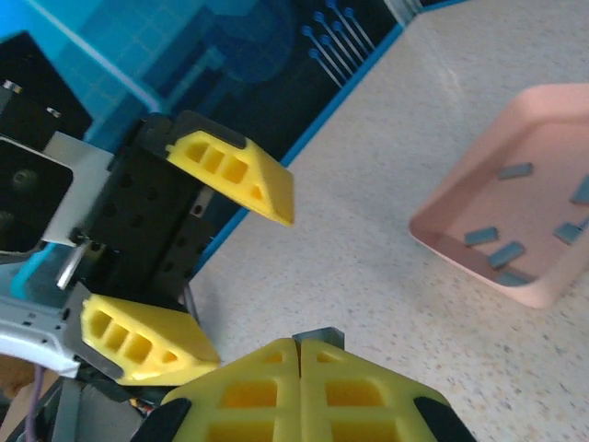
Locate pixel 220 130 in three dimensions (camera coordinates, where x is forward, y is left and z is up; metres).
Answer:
(0.159, 0.033, 0.042)

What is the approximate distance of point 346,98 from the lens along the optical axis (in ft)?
2.347

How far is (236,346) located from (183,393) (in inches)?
17.40

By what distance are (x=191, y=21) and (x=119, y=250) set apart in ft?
1.952

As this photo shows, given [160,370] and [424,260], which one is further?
[424,260]

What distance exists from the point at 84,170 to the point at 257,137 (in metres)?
0.597

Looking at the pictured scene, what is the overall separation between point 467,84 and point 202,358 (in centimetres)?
48.3

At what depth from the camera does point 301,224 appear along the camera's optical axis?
0.553 meters

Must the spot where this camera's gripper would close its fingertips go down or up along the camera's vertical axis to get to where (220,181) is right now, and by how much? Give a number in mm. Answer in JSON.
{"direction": "up", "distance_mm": 53}

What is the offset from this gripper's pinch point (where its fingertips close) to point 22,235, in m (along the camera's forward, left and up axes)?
(0.048, 0.110, 0.030)

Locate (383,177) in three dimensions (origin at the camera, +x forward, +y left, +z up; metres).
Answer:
(0.480, -0.116, 0.063)

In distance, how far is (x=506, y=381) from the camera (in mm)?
245

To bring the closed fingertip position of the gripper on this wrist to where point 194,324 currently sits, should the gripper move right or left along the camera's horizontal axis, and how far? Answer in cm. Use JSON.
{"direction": "left", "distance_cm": 5.5}

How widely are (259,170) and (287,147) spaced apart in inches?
25.66

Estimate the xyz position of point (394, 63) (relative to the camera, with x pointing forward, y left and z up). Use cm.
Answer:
(65.9, -18.1, 29.6)

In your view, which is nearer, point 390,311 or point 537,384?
point 537,384

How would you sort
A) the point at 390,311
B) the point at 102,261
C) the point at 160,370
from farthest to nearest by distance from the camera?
the point at 390,311 → the point at 102,261 → the point at 160,370

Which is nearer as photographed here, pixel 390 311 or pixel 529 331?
pixel 529 331

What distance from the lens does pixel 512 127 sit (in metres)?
0.341

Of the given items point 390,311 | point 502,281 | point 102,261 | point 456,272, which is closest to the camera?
point 102,261

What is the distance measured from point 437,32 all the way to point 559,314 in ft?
1.767

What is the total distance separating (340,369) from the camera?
0.240 feet

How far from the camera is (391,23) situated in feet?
2.552

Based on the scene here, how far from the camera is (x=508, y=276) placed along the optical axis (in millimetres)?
280

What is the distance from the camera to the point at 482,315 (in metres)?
0.283

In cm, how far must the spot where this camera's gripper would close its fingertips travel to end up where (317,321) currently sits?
32.2

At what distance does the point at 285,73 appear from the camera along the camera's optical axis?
72.8cm
